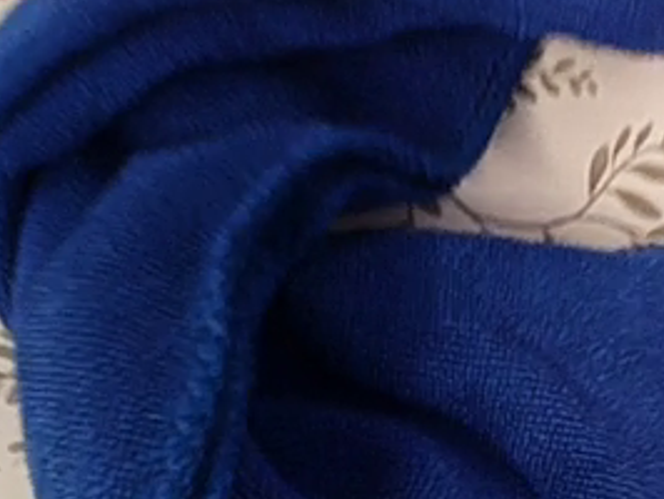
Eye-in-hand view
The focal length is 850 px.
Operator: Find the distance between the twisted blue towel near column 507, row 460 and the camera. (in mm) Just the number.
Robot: 136
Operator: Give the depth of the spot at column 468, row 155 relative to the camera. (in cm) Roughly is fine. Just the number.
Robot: 16
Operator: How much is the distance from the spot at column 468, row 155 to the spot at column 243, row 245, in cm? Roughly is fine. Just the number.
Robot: 6
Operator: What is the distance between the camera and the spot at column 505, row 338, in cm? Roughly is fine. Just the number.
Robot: 14
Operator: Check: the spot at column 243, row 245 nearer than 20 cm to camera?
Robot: Yes
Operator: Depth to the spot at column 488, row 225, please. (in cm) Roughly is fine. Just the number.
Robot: 16
